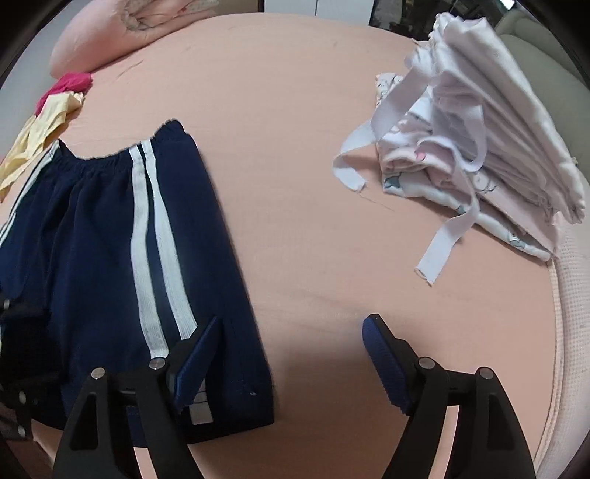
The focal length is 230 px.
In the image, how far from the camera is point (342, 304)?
0.14 m

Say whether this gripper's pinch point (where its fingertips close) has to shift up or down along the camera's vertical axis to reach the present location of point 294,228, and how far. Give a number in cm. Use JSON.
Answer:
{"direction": "up", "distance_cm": 5.3}

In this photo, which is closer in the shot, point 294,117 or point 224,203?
point 224,203

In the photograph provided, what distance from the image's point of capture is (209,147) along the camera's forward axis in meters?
0.18

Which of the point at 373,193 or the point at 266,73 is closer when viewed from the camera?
the point at 373,193

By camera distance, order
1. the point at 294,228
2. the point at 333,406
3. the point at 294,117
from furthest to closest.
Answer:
1. the point at 294,117
2. the point at 294,228
3. the point at 333,406

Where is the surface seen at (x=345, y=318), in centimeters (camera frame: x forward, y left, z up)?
(13.1, -3.1, -4.0)

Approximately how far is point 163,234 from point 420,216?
19.0cm

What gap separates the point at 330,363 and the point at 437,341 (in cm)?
7.9

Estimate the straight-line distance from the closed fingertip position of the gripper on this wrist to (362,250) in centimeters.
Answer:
6.2

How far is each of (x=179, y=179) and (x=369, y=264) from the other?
0.15 meters

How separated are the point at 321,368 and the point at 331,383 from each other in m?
0.01

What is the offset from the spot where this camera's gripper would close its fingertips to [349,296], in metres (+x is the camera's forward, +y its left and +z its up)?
(0.008, -0.033, 0.009)

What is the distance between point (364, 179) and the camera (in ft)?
0.56

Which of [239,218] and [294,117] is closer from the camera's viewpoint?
[239,218]

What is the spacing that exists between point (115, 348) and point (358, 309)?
0.16 metres

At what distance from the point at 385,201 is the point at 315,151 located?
0.07m

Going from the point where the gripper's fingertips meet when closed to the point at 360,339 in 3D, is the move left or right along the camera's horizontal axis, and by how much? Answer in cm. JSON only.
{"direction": "right", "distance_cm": 3.9}

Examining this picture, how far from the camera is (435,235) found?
0.15 m

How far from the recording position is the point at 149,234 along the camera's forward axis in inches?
5.04

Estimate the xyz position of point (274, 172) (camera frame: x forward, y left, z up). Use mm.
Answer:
(170, 16, 63)

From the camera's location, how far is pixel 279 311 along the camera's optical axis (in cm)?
13.1

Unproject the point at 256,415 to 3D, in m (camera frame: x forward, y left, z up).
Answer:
(0.102, 0.022, -0.092)

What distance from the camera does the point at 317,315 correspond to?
0.431 feet

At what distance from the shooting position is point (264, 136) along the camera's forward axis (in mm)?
187

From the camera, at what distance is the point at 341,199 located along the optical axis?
16.4 centimetres

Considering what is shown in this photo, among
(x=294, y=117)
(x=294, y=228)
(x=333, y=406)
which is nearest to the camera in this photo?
(x=333, y=406)
